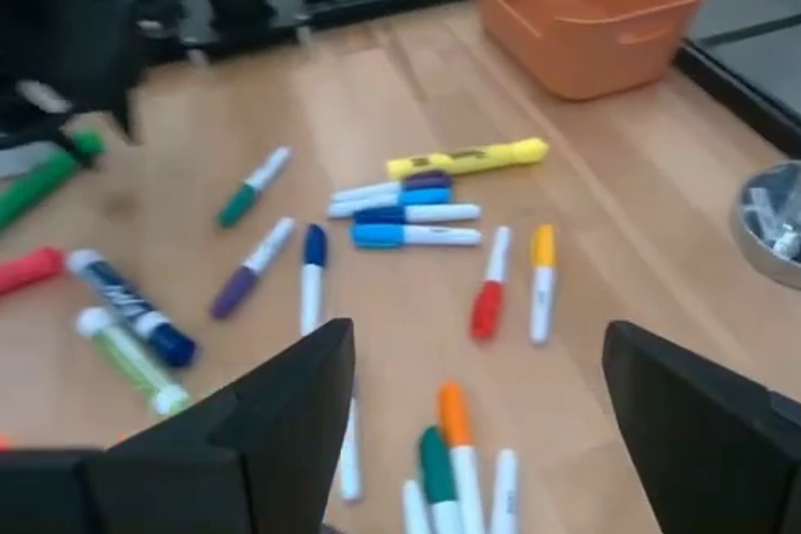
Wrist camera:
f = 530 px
Q1. If the image is rotated 180 degrees, which side of the teal marker at pixel 438,479 does the green marker at pixel 238,205 end up on: left or right?
A1. right

Q2. If the green marker at pixel 238,205 should be pushed toward the yellow marker at pixel 470,159, do the fingers go on its right or left side in the camera image?
A2. left

Q3. In standard image coordinates, where y grows downward, which of the teal marker at pixel 438,479 or the green marker at pixel 238,205 has the larger y value?
A3. the teal marker

Q4. Turn the image a quarter turn counterclockwise. Which of the blue-capped marker at pixel 375,236 or the teal marker at pixel 438,479 would then be further left?
A4. the blue-capped marker

